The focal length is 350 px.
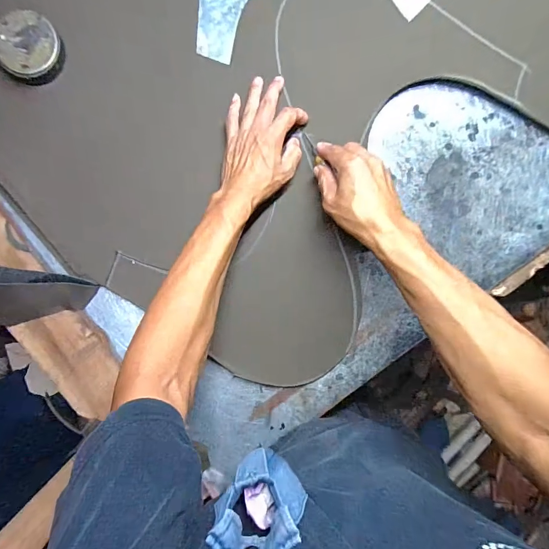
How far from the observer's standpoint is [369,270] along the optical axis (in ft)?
1.599

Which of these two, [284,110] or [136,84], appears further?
[136,84]

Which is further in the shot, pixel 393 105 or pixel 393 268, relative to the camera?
pixel 393 105

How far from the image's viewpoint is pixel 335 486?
0.303 m

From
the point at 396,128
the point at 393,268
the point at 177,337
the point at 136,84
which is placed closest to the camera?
the point at 177,337

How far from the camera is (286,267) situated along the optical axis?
56.2 cm

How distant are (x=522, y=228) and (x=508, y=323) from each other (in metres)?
0.236

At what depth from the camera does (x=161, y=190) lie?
0.609 metres

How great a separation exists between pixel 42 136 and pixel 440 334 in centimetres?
55.9

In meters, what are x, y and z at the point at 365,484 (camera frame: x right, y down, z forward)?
(0.082, 0.192, 0.315)

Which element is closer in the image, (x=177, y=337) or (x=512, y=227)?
(x=177, y=337)

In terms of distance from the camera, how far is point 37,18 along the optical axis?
42.7cm

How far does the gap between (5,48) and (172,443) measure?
1.616 ft

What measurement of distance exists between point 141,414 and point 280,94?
0.407m

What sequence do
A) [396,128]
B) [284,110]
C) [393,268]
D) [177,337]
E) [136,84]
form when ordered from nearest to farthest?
[177,337], [393,268], [284,110], [396,128], [136,84]

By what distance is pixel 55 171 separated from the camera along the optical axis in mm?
485

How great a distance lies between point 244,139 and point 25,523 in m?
0.457

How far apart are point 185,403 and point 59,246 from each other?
0.958 feet

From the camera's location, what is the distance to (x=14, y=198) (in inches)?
16.95

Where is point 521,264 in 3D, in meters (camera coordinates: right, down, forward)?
(0.327, -0.011, 0.498)

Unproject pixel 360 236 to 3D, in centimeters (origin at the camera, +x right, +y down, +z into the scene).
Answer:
(9.1, -3.9, 38.8)

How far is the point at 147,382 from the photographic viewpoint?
0.281m

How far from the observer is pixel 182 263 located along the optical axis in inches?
13.94
